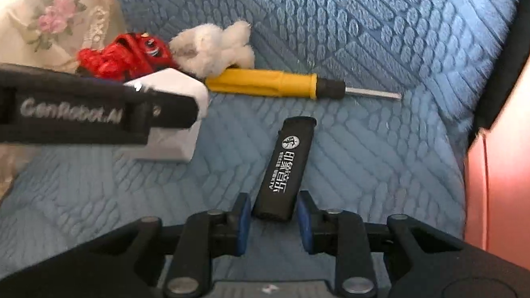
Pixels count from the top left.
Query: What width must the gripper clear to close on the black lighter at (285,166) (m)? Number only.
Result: 0.020
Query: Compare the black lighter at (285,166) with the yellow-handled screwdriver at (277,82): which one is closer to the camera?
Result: black lighter
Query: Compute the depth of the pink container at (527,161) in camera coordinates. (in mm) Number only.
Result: 107
